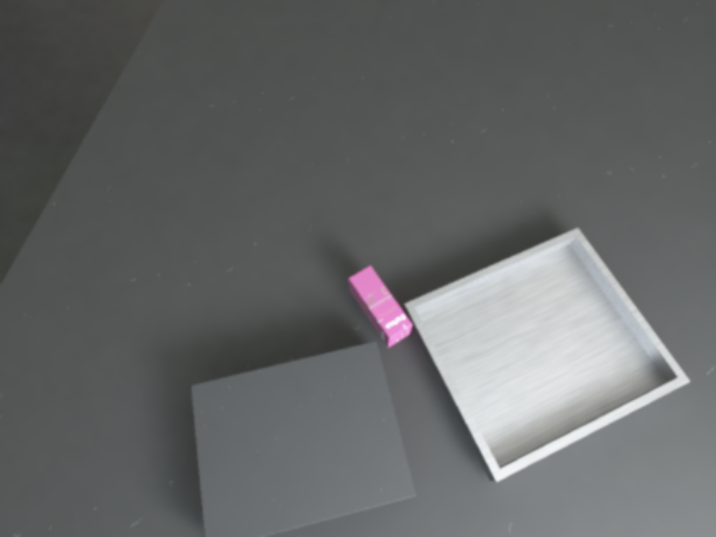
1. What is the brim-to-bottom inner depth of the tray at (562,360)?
1.8 cm
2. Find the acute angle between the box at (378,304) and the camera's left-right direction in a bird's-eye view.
58 degrees
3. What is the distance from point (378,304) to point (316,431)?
13.1 cm
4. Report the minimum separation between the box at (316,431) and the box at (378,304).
1.3 cm
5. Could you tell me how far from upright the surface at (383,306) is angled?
90 degrees
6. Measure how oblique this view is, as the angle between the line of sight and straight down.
24 degrees
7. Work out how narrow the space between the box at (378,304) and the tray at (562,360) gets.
0.5 cm
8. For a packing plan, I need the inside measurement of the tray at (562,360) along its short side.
16.3 cm
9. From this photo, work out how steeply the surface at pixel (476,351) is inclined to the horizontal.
0 degrees
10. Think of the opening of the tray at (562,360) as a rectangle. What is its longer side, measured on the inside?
19.2 cm
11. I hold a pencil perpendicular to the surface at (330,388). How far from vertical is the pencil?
0 degrees
